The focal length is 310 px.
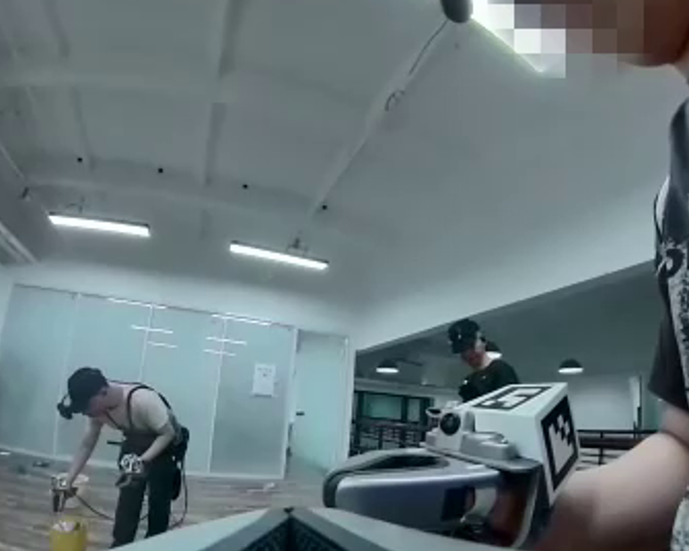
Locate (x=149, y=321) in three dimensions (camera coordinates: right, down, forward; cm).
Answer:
(-273.2, 54.7, 379.8)

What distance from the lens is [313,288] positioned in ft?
17.224

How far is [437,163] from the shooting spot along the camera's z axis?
360.4cm

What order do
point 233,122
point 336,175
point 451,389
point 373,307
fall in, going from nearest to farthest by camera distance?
1. point 233,122
2. point 336,175
3. point 373,307
4. point 451,389

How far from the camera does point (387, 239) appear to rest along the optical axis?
485.6 cm

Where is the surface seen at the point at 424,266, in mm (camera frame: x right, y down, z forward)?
(1033, -134, 4128)

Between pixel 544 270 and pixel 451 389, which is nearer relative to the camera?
pixel 544 270

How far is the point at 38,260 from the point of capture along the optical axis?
3.269 metres

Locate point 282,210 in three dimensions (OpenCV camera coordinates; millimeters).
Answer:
(-798, -882, 4175)

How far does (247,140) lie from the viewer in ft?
10.964

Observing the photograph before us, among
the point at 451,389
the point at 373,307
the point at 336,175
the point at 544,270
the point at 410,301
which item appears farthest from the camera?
the point at 451,389

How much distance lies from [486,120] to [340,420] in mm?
4474

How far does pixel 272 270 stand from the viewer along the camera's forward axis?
5.001m

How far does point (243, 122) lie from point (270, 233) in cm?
185.1

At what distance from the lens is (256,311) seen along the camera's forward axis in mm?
4629

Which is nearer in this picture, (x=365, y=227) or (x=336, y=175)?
(x=336, y=175)

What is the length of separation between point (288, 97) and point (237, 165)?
3.625 feet

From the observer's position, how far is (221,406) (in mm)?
3850

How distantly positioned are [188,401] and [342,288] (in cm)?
317.9

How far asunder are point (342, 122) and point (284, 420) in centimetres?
396.8

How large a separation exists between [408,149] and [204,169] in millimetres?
2318

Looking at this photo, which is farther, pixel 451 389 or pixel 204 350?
pixel 451 389

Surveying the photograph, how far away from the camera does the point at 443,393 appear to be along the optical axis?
598.4 centimetres
